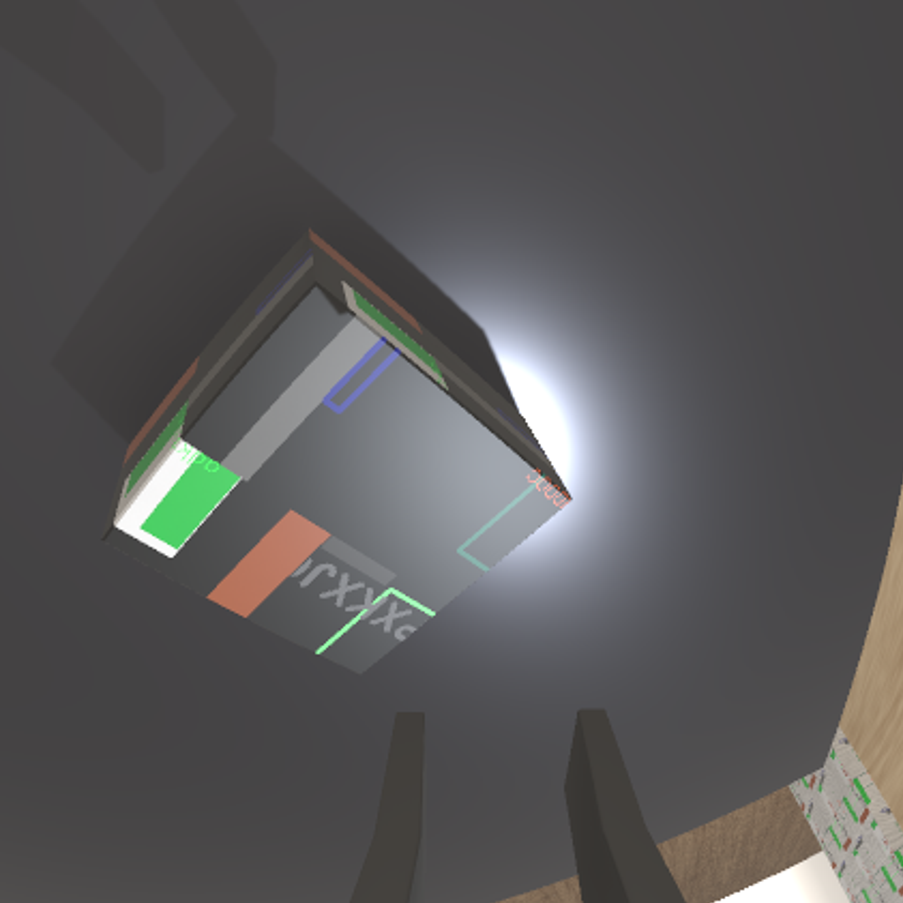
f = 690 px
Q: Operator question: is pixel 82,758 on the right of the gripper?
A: No.
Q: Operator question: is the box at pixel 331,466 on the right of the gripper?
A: No.
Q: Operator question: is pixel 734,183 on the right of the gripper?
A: Yes.
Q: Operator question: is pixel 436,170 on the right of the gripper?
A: No.
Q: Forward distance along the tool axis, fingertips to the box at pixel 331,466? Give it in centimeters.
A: 7.6 centimeters.
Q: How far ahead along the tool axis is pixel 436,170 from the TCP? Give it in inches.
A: 4.8 inches.
